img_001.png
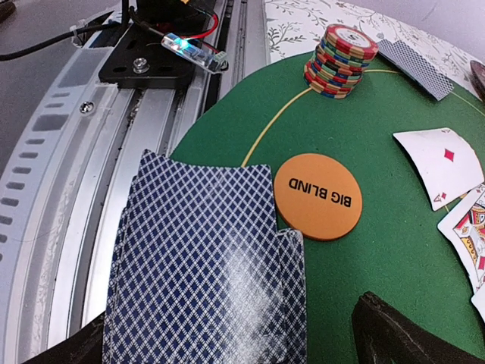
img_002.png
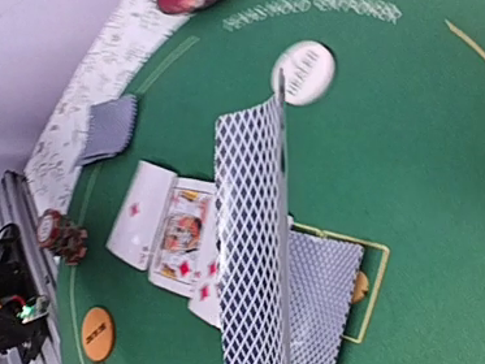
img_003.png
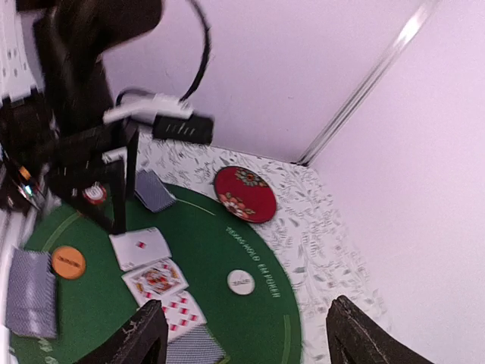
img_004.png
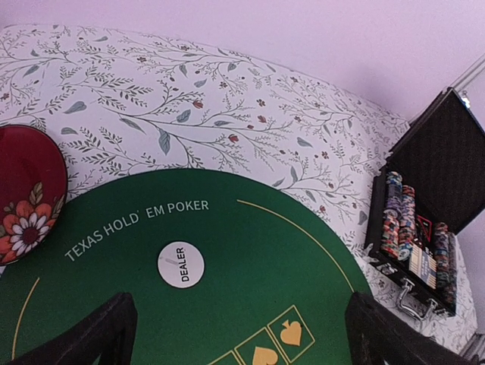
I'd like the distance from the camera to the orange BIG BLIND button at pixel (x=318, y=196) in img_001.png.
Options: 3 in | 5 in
5 in

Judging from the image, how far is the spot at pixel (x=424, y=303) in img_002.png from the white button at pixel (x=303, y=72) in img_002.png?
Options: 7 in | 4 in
7 in

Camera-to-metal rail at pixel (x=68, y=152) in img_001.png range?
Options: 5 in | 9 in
5 in

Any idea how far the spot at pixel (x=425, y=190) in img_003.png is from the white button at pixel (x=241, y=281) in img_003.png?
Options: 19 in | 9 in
19 in

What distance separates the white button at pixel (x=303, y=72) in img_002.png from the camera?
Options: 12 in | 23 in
12 in

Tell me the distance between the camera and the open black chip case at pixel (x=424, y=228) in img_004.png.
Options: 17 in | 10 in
17 in

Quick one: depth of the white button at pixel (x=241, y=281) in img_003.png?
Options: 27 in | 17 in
17 in

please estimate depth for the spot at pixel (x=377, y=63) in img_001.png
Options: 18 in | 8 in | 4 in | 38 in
8 in

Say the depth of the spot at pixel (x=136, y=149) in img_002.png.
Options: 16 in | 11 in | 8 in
16 in

